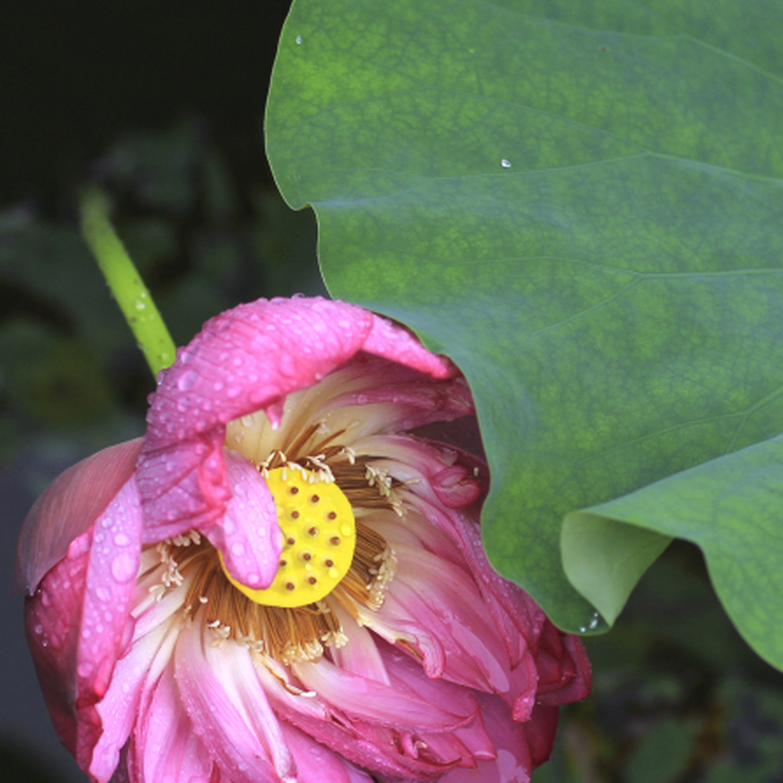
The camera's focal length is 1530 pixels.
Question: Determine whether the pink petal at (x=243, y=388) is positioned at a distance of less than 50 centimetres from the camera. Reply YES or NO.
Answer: YES.

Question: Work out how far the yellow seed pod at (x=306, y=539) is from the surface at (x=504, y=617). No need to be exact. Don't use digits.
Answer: Five centimetres.

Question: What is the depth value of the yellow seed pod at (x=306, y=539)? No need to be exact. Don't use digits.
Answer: Thirty-two centimetres.

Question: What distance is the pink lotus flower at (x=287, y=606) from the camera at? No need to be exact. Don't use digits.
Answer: Thirty-three centimetres.

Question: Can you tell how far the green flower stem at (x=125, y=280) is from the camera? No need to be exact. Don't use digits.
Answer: Thirty-seven centimetres.

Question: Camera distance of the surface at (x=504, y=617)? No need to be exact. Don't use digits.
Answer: Thirty-three centimetres.

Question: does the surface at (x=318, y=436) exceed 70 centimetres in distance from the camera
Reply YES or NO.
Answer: NO.

